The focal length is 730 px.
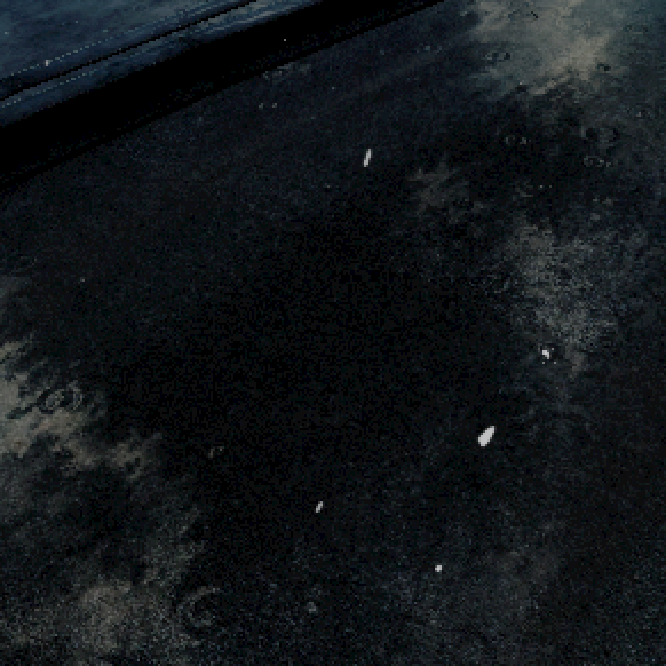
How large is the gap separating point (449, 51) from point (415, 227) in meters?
2.93

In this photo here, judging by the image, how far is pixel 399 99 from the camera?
644cm

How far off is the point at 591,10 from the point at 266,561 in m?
6.85

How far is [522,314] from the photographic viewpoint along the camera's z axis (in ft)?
14.1

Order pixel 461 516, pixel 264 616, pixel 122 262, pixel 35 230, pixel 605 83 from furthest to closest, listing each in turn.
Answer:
pixel 605 83 > pixel 35 230 > pixel 122 262 > pixel 461 516 > pixel 264 616

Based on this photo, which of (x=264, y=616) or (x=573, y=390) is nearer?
(x=264, y=616)

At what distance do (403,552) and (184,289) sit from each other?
234cm

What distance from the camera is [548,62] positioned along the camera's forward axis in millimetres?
6732

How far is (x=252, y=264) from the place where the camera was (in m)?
4.90

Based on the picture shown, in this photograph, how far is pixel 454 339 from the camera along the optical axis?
4.21 m

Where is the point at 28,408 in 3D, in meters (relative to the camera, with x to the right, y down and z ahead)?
(-1.65, 0.42, 4.15)

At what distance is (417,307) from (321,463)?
1.25 metres

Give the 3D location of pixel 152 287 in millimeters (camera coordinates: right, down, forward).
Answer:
(-1144, -292, 4826)

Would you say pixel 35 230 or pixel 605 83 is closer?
pixel 35 230

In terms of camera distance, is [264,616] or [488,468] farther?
[488,468]

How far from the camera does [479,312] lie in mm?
4349

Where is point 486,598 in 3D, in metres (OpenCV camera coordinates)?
(0.66, 1.13, 3.06)

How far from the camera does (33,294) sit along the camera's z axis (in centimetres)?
489

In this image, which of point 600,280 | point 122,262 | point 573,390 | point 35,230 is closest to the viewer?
point 573,390

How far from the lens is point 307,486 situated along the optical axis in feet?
11.7

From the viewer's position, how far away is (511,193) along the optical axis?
5.23m

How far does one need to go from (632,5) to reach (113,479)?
711cm

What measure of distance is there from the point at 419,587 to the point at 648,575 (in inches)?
38.9
